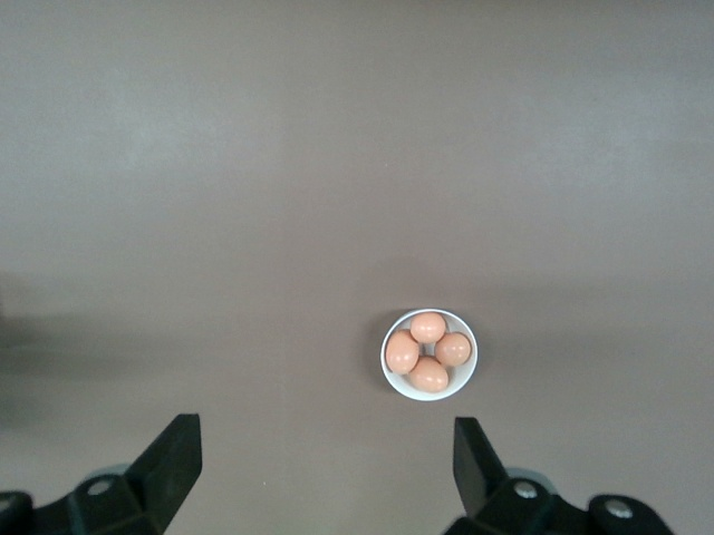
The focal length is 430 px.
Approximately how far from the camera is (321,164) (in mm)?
531

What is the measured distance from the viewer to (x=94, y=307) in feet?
1.832

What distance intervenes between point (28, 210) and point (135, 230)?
13.4cm

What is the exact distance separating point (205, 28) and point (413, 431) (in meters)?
0.577

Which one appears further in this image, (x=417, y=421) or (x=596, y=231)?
(x=417, y=421)

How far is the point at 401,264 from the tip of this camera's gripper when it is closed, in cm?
40.2

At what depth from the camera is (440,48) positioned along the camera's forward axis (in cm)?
51.0

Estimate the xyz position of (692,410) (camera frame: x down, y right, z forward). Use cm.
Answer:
(19.8, 46.5, 59.8)

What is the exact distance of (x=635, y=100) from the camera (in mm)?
524

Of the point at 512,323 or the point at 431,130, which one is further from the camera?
the point at 512,323

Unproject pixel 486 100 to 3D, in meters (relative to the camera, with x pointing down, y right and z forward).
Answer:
(-0.205, 0.154, 0.521)

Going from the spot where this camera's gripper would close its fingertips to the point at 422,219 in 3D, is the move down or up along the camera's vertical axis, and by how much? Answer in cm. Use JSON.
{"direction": "up", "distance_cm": 12.3}

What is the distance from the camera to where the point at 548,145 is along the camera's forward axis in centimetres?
53.2

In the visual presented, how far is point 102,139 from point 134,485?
0.527m

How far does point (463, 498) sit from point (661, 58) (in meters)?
0.602

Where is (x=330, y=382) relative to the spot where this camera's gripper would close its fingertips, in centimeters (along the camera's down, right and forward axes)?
(9.4, -2.8, 41.8)

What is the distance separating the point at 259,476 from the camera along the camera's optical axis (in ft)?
1.986

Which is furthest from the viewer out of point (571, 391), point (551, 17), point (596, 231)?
point (571, 391)

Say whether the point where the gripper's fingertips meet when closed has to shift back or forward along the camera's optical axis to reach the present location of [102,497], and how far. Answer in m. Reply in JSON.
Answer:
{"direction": "back", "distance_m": 0.062}

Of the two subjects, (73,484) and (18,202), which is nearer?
(18,202)

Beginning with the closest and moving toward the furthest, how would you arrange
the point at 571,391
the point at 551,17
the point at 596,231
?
1. the point at 551,17
2. the point at 596,231
3. the point at 571,391

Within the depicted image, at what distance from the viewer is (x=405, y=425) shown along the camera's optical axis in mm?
595

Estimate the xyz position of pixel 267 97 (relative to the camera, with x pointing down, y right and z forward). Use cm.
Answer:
(-20.6, -11.1, 51.6)

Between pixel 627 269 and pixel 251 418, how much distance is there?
21.27 inches

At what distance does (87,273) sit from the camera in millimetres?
550

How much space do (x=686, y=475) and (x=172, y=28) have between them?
905 mm

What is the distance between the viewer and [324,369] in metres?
0.579
